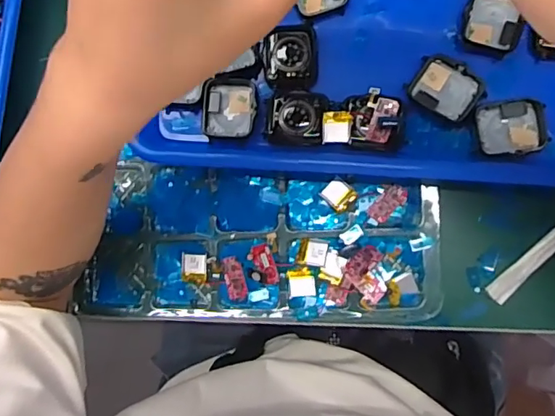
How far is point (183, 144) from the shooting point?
0.357 m

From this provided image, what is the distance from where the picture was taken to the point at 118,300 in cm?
38.3

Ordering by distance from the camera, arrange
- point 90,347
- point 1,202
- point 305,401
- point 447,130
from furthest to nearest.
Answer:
point 90,347
point 305,401
point 447,130
point 1,202

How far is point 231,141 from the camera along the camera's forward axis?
358 mm

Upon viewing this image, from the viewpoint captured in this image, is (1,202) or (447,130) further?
(447,130)

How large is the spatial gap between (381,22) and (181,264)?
0.221 metres

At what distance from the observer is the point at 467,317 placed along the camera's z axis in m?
0.361

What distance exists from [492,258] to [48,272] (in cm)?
28.9

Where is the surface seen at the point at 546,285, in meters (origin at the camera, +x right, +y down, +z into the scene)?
(0.176, 0.051, 0.349)

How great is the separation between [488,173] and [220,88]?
19.0 cm

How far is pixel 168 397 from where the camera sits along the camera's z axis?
0.377 meters

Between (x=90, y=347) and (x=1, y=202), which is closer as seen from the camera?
(x=1, y=202)

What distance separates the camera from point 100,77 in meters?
0.181

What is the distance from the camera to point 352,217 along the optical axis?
1.183ft

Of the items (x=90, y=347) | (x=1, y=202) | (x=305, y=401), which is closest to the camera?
(x=1, y=202)

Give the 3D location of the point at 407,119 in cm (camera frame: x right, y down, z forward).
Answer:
(8.7, -6.0, 35.3)

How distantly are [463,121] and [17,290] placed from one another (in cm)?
30.0

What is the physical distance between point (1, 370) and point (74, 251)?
0.074 metres

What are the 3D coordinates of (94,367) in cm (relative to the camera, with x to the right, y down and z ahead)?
(-34.1, 29.7, 94.2)

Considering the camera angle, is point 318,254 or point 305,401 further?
point 305,401

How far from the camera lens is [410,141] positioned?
1.157 feet

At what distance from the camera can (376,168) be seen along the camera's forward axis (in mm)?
355

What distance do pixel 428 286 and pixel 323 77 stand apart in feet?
0.521
